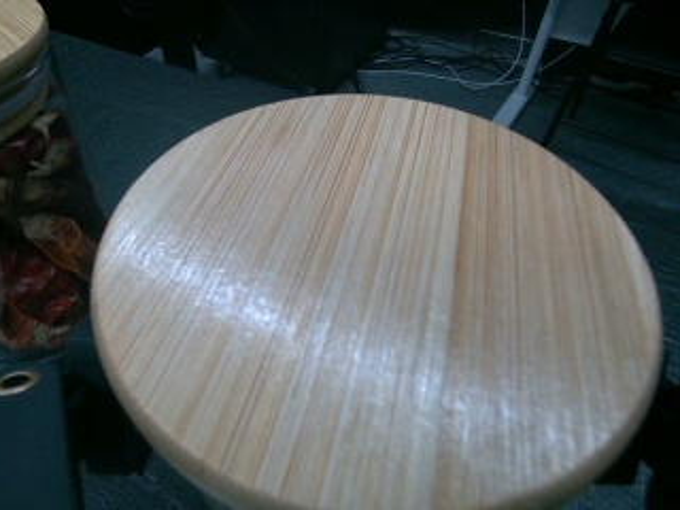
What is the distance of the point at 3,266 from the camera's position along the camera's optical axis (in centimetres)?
11.2

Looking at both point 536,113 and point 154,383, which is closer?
point 154,383

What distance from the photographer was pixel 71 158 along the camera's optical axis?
0.114 meters

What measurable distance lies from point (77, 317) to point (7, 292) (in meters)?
0.021

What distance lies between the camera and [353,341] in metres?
0.066

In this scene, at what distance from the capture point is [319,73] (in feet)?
5.516

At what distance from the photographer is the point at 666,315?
16.1 cm

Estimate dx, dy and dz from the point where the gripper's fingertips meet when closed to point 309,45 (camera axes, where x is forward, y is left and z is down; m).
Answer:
(1.493, 0.108, -0.738)

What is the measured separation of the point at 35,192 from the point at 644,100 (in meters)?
2.226

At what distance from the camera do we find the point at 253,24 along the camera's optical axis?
5.283ft

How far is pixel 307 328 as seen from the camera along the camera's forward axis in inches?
2.62

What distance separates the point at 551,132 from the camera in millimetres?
1532

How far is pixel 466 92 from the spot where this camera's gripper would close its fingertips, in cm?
197.3

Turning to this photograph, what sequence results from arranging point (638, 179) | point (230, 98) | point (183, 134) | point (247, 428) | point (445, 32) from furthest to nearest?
point (445, 32)
point (638, 179)
point (230, 98)
point (183, 134)
point (247, 428)

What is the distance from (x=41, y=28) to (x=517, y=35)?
2.262 m

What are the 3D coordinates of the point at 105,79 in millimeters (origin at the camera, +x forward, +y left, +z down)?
(248, 132, -99)

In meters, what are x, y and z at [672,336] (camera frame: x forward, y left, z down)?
(0.156, -0.105, 0.026)

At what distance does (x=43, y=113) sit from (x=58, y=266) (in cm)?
4.3

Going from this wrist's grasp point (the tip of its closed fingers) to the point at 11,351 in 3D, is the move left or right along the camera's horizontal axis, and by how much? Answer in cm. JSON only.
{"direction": "left", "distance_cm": 9.7}

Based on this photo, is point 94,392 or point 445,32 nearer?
point 94,392

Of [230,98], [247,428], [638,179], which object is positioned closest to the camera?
[247,428]

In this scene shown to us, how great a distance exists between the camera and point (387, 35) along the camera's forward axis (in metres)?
2.194

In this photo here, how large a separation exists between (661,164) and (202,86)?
5.843 ft

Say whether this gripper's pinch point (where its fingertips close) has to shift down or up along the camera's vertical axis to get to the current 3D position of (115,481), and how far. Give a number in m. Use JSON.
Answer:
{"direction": "down", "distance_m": 0.047}

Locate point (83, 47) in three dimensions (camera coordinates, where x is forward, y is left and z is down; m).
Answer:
(0.272, 0.159, -0.129)

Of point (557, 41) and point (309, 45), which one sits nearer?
point (309, 45)

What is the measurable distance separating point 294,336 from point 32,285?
3.77 inches
